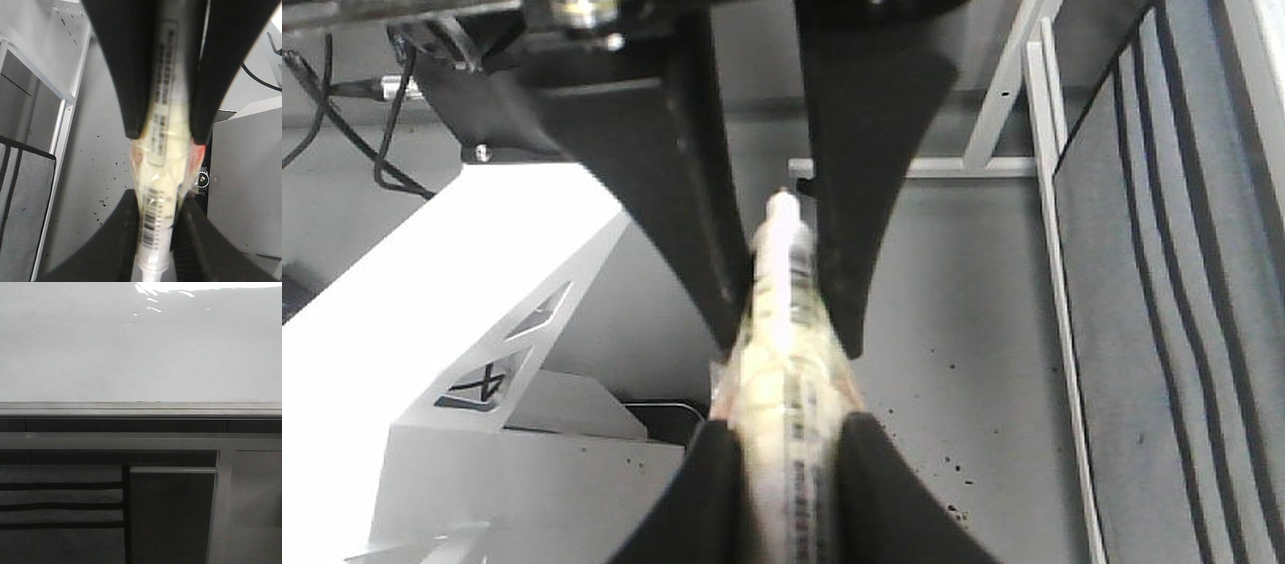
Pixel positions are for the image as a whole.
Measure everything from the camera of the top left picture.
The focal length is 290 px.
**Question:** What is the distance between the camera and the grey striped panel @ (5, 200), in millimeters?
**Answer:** approx. 487mm

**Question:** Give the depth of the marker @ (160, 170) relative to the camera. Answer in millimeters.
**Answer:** approx. 93mm

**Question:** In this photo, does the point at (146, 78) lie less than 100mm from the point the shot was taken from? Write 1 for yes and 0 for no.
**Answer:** 1

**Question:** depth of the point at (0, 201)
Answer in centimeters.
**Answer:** approx. 47.5cm

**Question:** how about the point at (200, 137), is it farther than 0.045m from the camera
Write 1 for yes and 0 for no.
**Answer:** 1

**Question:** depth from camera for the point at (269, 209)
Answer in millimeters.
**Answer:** approx. 547mm

